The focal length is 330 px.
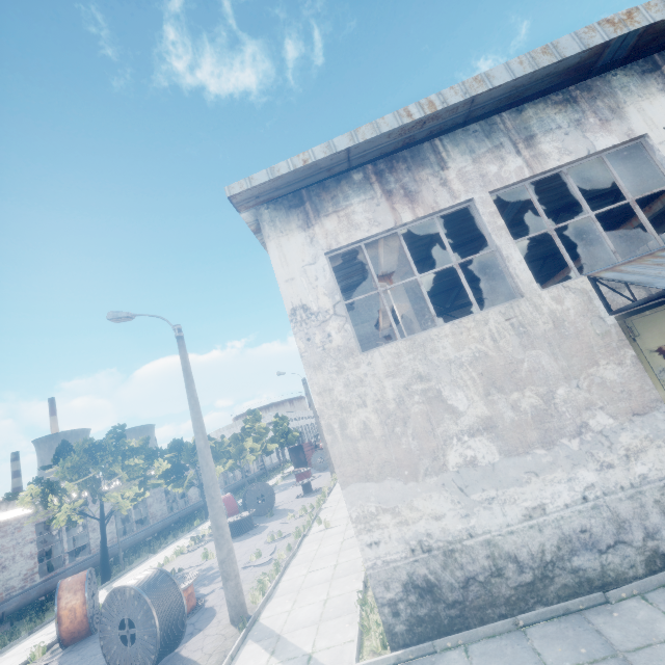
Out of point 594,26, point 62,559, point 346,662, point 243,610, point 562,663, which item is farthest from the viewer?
point 62,559

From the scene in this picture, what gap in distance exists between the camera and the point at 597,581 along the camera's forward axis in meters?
5.88

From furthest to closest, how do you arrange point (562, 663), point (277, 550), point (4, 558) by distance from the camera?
point (4, 558) → point (277, 550) → point (562, 663)

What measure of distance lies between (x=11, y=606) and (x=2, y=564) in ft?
14.7

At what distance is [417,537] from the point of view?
6418 mm

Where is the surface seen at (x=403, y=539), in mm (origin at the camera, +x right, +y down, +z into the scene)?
(1379, 4016, 6441)

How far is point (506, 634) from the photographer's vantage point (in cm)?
562

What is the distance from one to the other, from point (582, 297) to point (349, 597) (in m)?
9.00

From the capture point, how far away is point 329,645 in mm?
6863

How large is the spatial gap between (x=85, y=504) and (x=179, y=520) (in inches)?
393

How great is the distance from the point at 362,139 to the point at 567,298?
5.75 metres

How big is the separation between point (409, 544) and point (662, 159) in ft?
32.8

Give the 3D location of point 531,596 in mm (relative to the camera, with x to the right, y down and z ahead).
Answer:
(3570, 4744, 5965)

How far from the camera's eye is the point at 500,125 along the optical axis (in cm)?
813

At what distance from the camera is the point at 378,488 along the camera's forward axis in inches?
264

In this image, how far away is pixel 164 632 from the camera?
26.3ft

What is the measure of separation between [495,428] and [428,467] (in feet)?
5.04

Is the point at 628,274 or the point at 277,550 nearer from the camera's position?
the point at 628,274

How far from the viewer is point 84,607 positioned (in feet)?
36.8

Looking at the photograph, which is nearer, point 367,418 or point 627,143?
point 367,418

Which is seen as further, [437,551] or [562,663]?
[437,551]

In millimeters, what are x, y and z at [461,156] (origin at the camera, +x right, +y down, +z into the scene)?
(3146, -4283, 8086)

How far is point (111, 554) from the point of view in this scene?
69.5 ft
